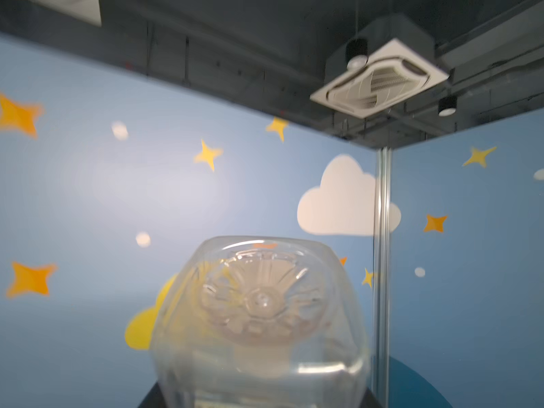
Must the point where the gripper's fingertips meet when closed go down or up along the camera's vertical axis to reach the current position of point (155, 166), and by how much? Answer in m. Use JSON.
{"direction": "up", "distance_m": 0.118}

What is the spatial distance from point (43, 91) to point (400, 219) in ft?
2.808

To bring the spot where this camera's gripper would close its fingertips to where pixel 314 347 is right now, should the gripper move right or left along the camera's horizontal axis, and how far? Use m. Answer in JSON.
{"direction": "right", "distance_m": 0.022}

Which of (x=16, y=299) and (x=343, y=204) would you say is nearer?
(x=16, y=299)

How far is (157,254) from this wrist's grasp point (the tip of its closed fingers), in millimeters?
344

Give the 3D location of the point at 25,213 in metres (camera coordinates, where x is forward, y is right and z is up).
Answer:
(0.282, -0.335, -0.010)

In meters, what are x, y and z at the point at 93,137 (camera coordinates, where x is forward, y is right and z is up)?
(0.337, -0.275, 0.094)

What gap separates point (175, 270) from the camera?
39.0 centimetres

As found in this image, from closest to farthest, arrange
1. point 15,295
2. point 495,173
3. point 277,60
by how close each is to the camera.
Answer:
point 15,295 < point 495,173 < point 277,60

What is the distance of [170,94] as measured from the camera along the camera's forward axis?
41.1cm

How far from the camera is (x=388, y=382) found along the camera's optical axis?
69.5cm

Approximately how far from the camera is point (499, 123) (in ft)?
1.997

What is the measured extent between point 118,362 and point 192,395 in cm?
37.7

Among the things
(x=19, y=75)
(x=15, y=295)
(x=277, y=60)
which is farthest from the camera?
(x=277, y=60)

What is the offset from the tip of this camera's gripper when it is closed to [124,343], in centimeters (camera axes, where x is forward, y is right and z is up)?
(24.3, -23.0, -15.0)

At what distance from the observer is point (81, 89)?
335 millimetres

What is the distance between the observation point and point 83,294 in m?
0.308

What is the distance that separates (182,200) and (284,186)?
241 mm

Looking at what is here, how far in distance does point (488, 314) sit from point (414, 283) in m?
0.157

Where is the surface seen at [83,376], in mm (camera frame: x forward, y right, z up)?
(297, -283, -239)

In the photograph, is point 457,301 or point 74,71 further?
point 457,301

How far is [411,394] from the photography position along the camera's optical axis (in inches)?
25.44

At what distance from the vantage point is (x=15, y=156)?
28.3cm

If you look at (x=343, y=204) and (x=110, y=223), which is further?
(x=343, y=204)

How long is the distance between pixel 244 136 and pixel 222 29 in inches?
69.66

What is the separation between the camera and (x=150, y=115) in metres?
0.388

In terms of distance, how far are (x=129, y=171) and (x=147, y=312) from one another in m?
0.221
